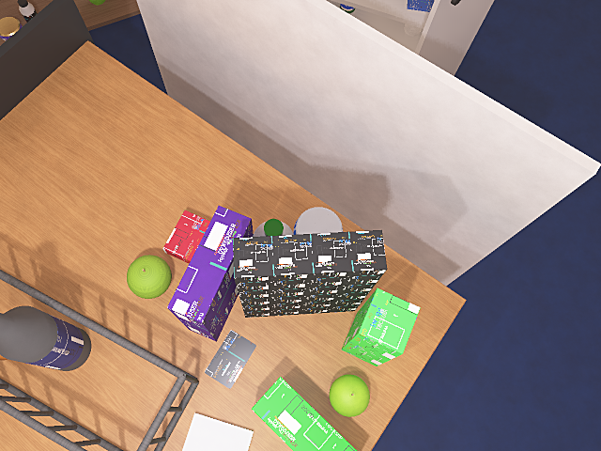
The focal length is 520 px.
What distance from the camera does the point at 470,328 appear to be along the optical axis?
60.95 inches

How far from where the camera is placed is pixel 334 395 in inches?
33.08

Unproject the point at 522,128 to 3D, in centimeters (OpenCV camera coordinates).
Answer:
(32.7, -14.3, 77.6)

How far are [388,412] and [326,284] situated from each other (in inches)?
11.95

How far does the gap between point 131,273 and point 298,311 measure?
0.292 m

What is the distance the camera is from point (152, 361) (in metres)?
0.753

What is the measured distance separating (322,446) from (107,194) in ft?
1.978

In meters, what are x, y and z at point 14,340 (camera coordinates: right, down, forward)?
(-0.378, 0.152, 0.676)

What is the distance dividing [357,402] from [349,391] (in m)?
0.021

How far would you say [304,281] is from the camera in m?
0.701

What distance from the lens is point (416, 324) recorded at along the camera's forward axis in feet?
3.075

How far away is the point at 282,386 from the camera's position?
0.799 m

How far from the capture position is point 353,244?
0.680 m

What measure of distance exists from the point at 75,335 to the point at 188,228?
262mm

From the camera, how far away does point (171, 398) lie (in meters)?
0.736

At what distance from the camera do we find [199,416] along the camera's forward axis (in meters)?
0.857

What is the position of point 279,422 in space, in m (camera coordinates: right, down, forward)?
(-0.032, 0.296, 0.781)

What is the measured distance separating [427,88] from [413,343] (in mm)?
436
